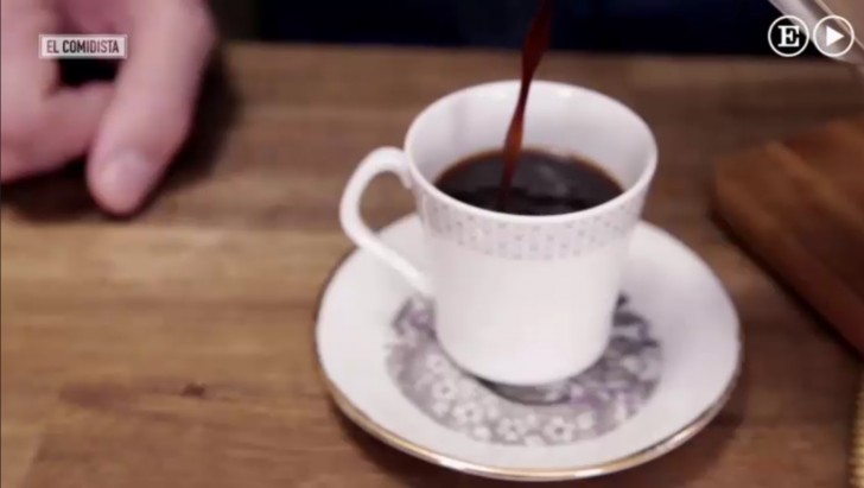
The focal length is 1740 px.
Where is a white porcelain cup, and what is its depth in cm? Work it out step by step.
Position in the image: (515, 257)
Edges: (513, 81), (518, 385)
Apparent size = √((518 − 513)² + (385 − 81)²) = 304 px
True size ≈ 9.4 cm
Depth = focal length × true size / apparent size = 1740 × 9.4 / 304 = 53.8 cm
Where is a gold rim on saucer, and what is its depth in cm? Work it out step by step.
Position in the image: (523, 474)
Edges: (338, 407), (699, 431)
Apparent size = √((699 − 338)² + (431 − 407)²) = 362 px
True size ≈ 10.6 cm
Depth = focal length × true size / apparent size = 1740 × 10.6 / 362 = 51.0 cm
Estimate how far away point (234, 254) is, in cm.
61.3
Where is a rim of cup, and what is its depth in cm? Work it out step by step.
Position in the image: (532, 219)
Edges: (404, 147), (655, 159)
Apparent size = √((655 − 404)² + (159 − 147)²) = 251 px
True size ≈ 7.5 cm
Depth = focal length × true size / apparent size = 1740 × 7.5 / 251 = 52.0 cm
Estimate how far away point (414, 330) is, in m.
0.568
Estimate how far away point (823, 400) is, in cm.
54.8
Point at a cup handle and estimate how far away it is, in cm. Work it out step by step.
Position in the image: (360, 226)
Edges: (366, 157), (424, 295)
Apparent size = √((424 − 366)² + (295 − 157)²) = 150 px
True size ≈ 4.7 cm
Depth = focal length × true size / apparent size = 1740 × 4.7 / 150 = 54.5 cm
